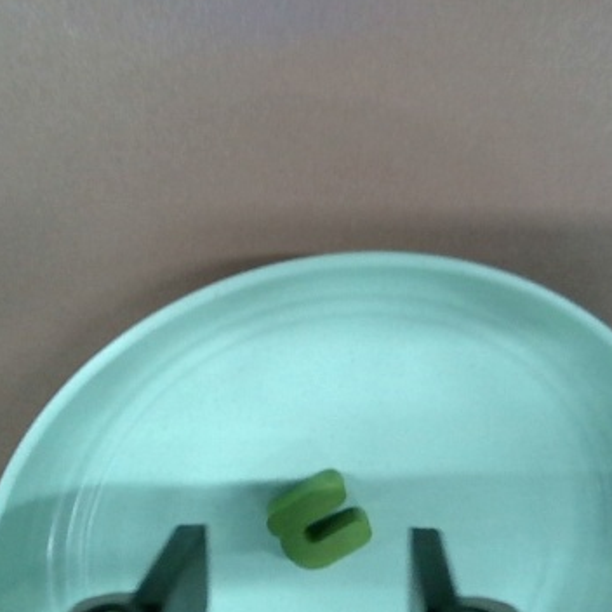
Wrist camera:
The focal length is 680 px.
How far left or right should I steer the arm to line up with the green plate near x=484, y=414?
A: right 48 millimeters
B: left 48 millimeters
-> A: right 48 millimeters
up or down in the picture so the gripper points at the green plate near x=484, y=414
A: up
B: down
-> A: up
What distance is the green plate near x=484, y=414 from the camera at?
A: 192 millimeters
B: 88 millimeters
C: 40 millimeters
-> A: 192 millimeters
